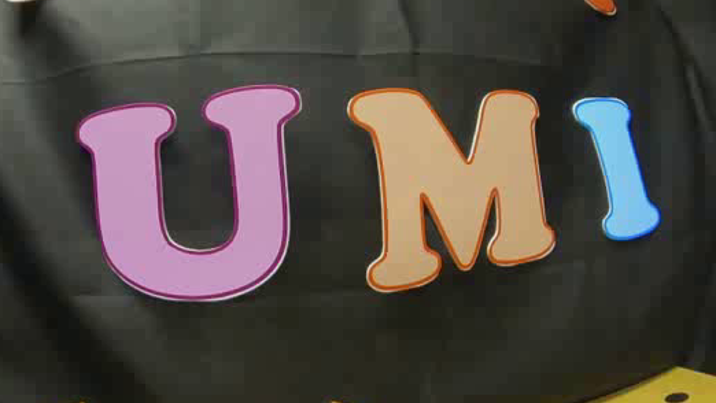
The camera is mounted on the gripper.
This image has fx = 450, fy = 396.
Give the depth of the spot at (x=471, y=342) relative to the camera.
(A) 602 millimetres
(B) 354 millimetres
(A) 602 millimetres
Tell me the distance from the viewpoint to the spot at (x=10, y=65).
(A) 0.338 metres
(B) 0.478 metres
(B) 0.478 metres
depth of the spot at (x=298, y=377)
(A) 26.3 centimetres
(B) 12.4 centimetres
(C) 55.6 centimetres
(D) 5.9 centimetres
(C) 55.6 centimetres
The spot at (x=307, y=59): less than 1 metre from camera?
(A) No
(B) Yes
(B) Yes
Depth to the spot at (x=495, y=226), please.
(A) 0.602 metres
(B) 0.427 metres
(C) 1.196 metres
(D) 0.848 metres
(A) 0.602 metres
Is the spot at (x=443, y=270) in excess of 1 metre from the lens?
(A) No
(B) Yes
(A) No
